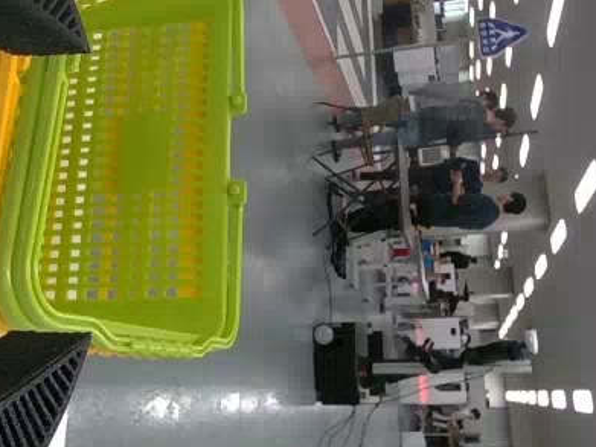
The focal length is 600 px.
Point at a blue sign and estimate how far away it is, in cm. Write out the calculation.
Pixel: (499, 34)
Endpoints: (479, 38), (522, 38)
Apparent span = 522 - 479 = 43 px
Real span ≈ 41.8 cm
Distance = focal length · real span / apparent span = 600 · 41.8 / 43 = 583.3 cm
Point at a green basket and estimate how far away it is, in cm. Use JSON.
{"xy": [121, 235], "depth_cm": 51.8}
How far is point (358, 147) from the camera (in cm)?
556.9
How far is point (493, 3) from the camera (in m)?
7.601
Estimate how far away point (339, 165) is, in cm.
600.9
